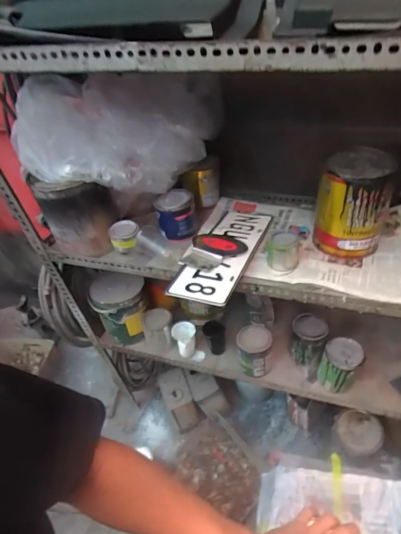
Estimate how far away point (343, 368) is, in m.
0.95
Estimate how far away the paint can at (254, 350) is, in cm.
105.9
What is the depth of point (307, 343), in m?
1.03
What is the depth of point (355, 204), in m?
0.75
